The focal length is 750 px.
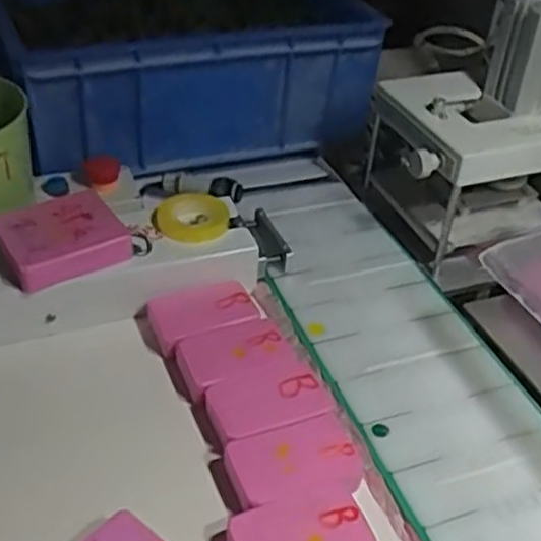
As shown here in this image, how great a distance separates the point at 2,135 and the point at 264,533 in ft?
1.00

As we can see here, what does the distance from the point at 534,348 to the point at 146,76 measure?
14.79 inches

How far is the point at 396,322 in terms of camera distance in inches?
21.17

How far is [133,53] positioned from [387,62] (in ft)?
1.49

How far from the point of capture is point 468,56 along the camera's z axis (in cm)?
63.0

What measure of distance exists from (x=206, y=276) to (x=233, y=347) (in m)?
0.07

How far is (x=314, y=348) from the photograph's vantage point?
1.700 ft

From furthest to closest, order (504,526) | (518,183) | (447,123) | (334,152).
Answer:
(334,152)
(518,183)
(447,123)
(504,526)

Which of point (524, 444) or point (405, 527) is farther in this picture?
point (524, 444)

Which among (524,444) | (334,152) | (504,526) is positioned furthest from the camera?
(334,152)

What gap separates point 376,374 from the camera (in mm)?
495

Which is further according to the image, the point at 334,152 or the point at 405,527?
the point at 334,152

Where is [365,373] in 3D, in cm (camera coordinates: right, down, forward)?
(6.3, 6.9, 49.5)

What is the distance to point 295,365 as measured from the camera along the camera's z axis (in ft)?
1.58

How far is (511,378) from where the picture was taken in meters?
0.50

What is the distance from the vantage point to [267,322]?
1.680 feet

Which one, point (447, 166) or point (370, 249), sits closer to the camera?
point (447, 166)

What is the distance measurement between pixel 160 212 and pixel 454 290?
9.35 inches

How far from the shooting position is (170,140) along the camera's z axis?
684mm

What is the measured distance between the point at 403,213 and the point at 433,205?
3.2 cm

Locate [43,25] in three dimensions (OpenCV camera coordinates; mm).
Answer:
(-232, -249, 768)

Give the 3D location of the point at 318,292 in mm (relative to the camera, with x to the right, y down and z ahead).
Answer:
(36, 17, 561)

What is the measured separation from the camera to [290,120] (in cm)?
71.4
